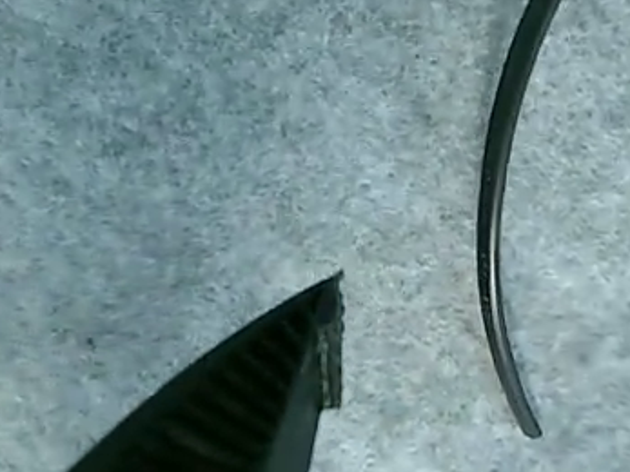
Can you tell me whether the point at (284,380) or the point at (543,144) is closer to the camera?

The point at (284,380).

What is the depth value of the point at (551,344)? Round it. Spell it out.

Twenty-two centimetres.

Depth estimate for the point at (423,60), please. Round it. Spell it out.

Twenty centimetres.

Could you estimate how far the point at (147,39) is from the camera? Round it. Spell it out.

Twenty-one centimetres.

